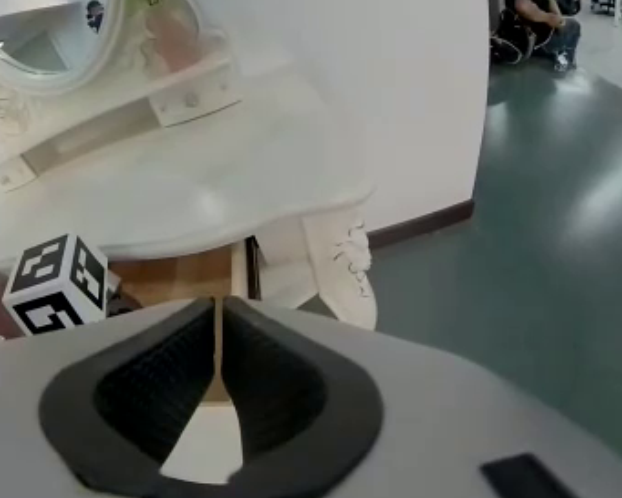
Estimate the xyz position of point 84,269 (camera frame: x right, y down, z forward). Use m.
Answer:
(-0.170, 0.026, 0.171)

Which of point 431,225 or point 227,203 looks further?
point 431,225

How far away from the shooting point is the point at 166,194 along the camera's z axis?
12.87 inches

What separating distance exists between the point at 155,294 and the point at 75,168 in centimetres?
35.6

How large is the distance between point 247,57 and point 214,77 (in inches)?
5.74

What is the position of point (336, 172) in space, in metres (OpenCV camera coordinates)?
(0.030, -0.082, 0.303)

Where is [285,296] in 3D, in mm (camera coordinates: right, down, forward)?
(-34, 67, 400)

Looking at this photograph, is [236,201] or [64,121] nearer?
[236,201]

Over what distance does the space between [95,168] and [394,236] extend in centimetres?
103.4

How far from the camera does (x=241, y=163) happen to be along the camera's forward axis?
34.0cm

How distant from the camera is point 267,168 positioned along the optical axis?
325mm

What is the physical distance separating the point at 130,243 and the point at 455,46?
2.764 ft

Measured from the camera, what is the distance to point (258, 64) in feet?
1.633

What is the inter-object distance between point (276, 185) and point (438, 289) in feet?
3.158

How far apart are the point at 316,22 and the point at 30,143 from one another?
27.97 inches

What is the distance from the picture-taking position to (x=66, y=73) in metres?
0.367

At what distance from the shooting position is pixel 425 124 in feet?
2.470

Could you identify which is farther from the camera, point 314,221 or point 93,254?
point 314,221

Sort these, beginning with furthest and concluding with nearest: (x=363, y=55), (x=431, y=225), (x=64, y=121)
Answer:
(x=431, y=225)
(x=363, y=55)
(x=64, y=121)

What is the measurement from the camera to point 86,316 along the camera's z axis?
16.0 centimetres

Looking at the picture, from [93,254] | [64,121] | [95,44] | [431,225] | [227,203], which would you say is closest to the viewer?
[93,254]

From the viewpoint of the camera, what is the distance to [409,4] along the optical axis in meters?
0.485

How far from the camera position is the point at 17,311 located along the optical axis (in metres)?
0.136
